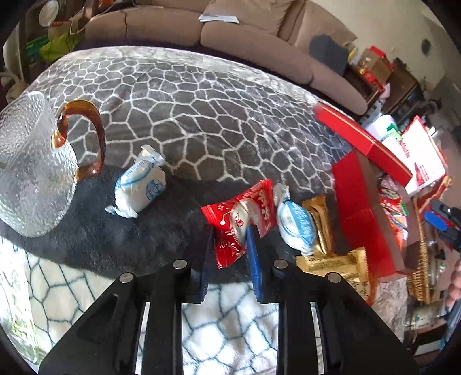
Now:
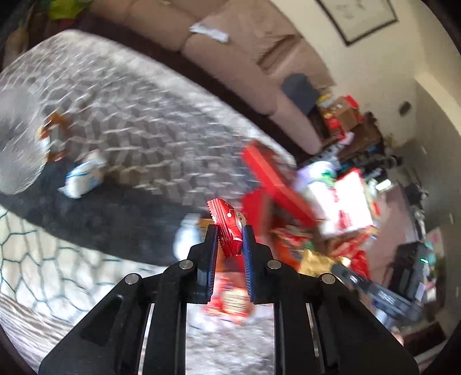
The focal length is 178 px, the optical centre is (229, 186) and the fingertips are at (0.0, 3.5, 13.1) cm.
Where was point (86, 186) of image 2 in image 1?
[146, 196]
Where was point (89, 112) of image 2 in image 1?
[123, 110]
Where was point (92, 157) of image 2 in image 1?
[144, 154]
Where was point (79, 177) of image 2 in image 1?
[132, 186]
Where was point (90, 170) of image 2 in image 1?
[145, 171]
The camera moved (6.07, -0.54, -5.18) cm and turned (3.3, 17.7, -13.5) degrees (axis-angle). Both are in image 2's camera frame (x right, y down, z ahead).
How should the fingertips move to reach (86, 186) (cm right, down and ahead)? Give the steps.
Same point in image 1: (146, 196)
Lens distortion: too large to triangulate
Depth ≈ 14.9 cm
Right of the camera ≈ -15.6 cm
Down from the camera ≈ 0.0 cm
Offset = (right, down, depth) - fingertips = (-15.6, 0.0, 14.9) - (0.0, 3.5, 13.1) = (-15.6, -3.5, 1.8) cm
If I closed now, would that point be between the fingertips? no
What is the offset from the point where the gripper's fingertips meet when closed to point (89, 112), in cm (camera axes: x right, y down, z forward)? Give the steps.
Same point in image 1: (123, 110)
Lens distortion: too large to triangulate
Depth ≈ 18.8 cm
Right of the camera ≈ -21.0 cm
Down from the camera ≈ -11.1 cm
Offset = (right, down, depth) - fingertips = (-21.0, -11.1, 18.8) - (0.0, 3.5, 13.1) = (-21.0, -14.6, 5.7) cm
If I closed now, would that point be between the fingertips? no
